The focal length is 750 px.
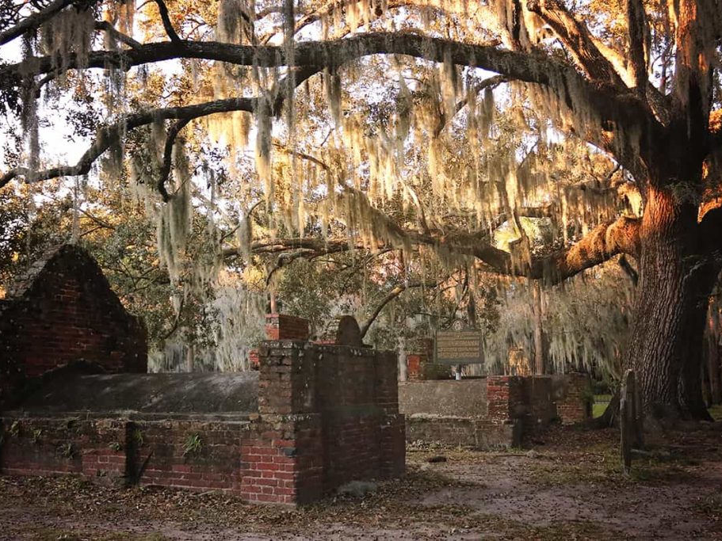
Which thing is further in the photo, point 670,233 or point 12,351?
point 670,233

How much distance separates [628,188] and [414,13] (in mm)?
6000

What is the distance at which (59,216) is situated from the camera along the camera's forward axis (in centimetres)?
1587

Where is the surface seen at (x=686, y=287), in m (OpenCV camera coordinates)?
(5.89, 0.32, 13.43)

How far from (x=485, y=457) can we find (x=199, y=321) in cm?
854

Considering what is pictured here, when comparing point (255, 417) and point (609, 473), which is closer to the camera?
point (255, 417)

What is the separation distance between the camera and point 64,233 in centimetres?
1764

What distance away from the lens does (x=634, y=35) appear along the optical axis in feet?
40.7

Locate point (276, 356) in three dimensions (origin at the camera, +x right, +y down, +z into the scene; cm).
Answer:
(-90, 92, 796)

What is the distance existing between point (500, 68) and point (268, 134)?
3.83 metres

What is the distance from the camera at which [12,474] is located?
9719mm

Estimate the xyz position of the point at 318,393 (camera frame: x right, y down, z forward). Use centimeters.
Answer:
(-47, 136, 831)

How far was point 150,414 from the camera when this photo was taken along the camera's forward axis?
8844 mm

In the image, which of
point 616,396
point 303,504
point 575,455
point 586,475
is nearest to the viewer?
point 303,504

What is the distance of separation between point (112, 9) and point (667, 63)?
1067 centimetres

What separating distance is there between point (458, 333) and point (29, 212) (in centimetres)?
875

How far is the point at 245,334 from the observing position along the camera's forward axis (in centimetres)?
3321

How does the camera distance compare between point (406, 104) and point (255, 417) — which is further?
point (406, 104)

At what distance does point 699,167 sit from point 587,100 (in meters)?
2.82

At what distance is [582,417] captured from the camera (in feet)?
55.5

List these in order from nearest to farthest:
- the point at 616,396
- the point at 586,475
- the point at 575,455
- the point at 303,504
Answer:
the point at 303,504, the point at 586,475, the point at 575,455, the point at 616,396

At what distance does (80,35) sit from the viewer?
833 centimetres

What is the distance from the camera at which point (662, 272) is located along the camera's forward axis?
13.5 metres
